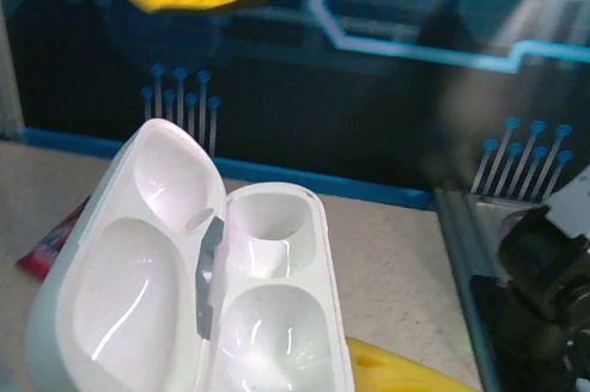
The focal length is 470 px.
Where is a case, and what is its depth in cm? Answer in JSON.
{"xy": [245, 326], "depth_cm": 6.9}
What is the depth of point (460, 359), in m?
0.458
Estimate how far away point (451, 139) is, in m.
0.698
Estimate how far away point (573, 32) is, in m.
0.601
